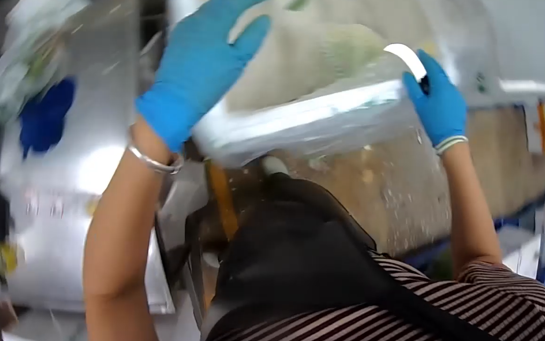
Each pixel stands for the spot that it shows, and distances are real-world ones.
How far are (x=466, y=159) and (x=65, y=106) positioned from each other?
0.869 metres

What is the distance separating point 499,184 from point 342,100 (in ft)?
5.761

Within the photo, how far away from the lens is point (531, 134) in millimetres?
1571

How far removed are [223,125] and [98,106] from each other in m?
0.424

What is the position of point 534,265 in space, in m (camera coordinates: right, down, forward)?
(1.604, 0.615, 1.146)

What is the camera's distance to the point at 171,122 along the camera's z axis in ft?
0.711

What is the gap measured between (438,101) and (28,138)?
944mm

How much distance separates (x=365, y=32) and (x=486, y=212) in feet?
1.494

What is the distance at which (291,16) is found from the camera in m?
0.617

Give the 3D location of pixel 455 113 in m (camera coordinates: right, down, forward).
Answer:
(0.275, -0.084, 0.365)

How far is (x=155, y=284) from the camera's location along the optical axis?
67.6cm

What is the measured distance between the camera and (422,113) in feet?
1.256

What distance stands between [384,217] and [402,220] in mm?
140

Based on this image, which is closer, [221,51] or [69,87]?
[221,51]

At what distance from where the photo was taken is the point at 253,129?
1.283 feet

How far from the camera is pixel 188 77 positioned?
8.38 inches

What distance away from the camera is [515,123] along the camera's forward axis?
149.2 cm

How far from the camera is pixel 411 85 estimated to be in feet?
1.285

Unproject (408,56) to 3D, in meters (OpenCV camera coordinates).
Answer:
(0.203, -0.170, 0.373)
